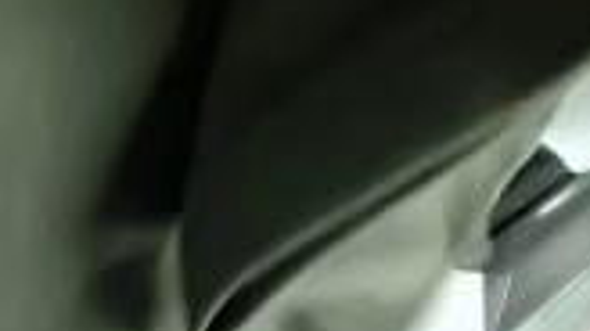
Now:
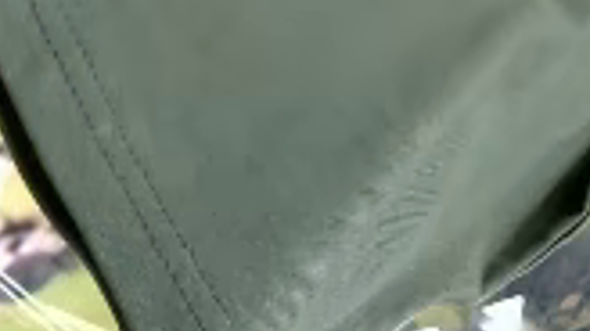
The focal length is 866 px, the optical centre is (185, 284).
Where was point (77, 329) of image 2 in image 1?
out of view
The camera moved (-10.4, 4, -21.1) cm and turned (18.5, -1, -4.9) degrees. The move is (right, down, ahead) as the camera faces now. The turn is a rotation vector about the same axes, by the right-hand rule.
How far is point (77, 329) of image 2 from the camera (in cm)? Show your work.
Same point in image 1: out of view, so can't triangulate
Estimated depth ≈ 23.6 cm
